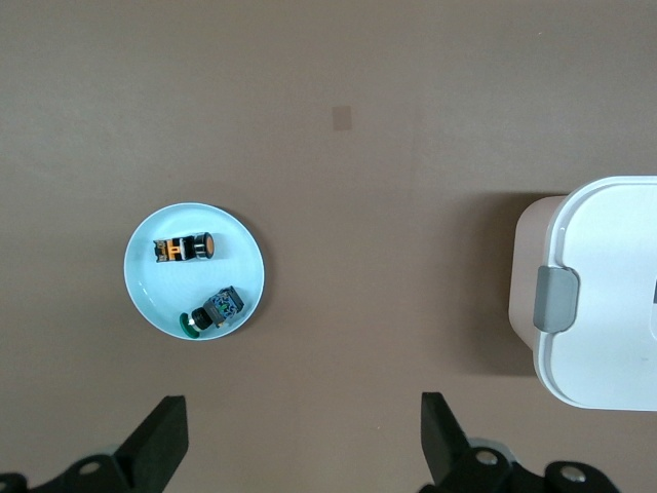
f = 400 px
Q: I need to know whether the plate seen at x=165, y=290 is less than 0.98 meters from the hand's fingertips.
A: Yes
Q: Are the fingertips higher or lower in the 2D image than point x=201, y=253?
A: Lower
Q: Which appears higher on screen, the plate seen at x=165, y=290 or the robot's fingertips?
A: The plate seen at x=165, y=290
